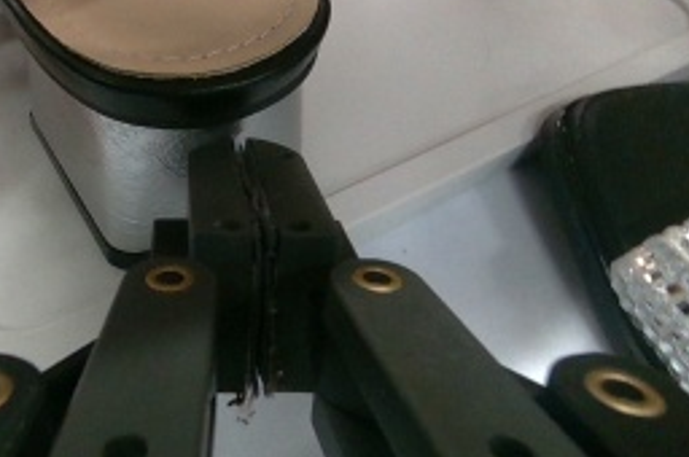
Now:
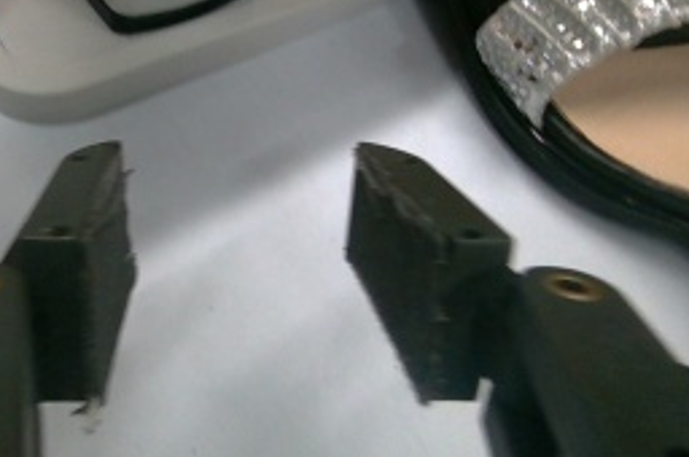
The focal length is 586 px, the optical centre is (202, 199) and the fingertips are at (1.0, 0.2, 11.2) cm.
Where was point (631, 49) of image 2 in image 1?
out of view
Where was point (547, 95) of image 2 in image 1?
out of view
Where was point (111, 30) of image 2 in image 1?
[107, 262]
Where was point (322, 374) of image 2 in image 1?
out of view
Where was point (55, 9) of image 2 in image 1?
[42, 225]
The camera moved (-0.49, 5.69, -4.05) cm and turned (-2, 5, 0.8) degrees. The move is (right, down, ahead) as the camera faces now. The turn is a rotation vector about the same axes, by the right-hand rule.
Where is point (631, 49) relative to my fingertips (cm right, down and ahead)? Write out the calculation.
Match in image 1: out of view, so can't triangulate
Depth by eye: about 17.6 cm
Right of the camera = (x - centre x) * depth / focal length = (631 - 202) * 17.6 / 586 = 12.9 cm
Down from the camera = (y - centre y) * depth / focal length = (49 - 199) * 17.6 / 586 = -4.5 cm
Offset = (right, down, depth) - fingertips = (12.9, -4.5, 17.6) - (1.0, 0.2, 11.2) = (11.9, -4.7, 6.4) cm
Between the fingers? no
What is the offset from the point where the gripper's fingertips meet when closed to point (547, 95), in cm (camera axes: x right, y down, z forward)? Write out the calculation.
Match in image 1: out of view, so can't triangulate
Depth by eye: about 15.1 cm
Right of the camera = (x - centre x) * depth / focal length = (547 - 202) * 15.1 / 586 = 8.9 cm
Down from the camera = (y - centre y) * depth / focal length = (95 - 199) * 15.1 / 586 = -2.7 cm
Offset = (right, down, depth) - fingertips = (8.9, -2.7, 15.1) - (1.0, 0.2, 11.2) = (7.9, -2.9, 3.9) cm
Between the fingers? no
